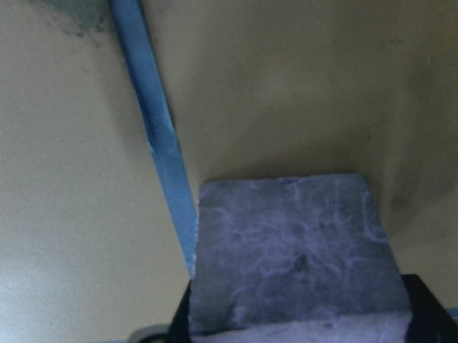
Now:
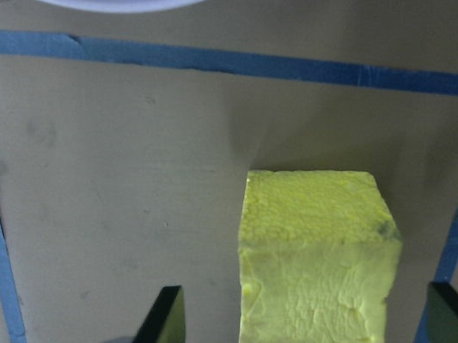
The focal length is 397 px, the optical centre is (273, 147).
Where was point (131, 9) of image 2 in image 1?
out of view
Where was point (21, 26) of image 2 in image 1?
out of view
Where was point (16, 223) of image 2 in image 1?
[194, 99]
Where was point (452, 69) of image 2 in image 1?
out of view
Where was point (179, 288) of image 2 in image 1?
on the gripper
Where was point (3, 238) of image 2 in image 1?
[171, 128]
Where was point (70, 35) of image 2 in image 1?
out of view
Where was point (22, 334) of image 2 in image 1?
hidden
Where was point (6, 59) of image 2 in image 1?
out of view
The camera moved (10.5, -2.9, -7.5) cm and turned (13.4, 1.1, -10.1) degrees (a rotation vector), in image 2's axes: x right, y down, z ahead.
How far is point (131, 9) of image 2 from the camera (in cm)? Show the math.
In image 1: out of view, so can't triangulate
Depth by eye ≈ 13.8 cm
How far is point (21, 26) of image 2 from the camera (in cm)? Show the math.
In image 1: out of view, so can't triangulate
Depth by eye ≈ 16.6 cm
